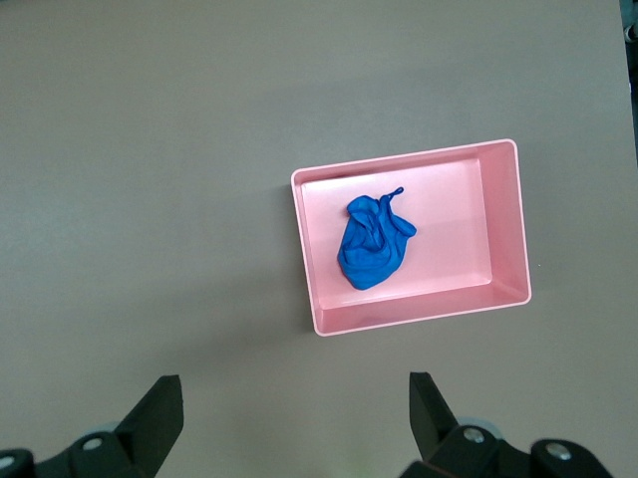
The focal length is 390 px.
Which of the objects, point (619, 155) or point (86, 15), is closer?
point (86, 15)

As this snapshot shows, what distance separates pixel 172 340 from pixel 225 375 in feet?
0.356

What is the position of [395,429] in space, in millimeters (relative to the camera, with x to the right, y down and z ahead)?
(130, 334, 676)

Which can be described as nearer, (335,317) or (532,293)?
(335,317)

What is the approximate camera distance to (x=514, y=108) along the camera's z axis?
2.057 feet

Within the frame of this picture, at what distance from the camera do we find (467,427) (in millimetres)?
110

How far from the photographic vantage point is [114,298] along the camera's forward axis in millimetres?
641

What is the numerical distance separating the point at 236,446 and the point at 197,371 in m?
0.152

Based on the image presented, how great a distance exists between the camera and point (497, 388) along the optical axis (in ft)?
2.210

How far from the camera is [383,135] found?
24.67 inches

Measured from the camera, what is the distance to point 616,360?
67.4 centimetres

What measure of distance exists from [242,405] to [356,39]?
63.9 centimetres

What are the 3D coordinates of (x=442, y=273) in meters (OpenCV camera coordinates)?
(0.204, 0.056, 0.652)

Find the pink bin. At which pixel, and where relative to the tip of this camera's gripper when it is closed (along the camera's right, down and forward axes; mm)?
[502,224], offset (294, -85, 437)

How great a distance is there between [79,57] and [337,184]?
45.5cm

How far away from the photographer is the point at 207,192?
24.73 inches

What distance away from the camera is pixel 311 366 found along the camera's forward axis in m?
0.661
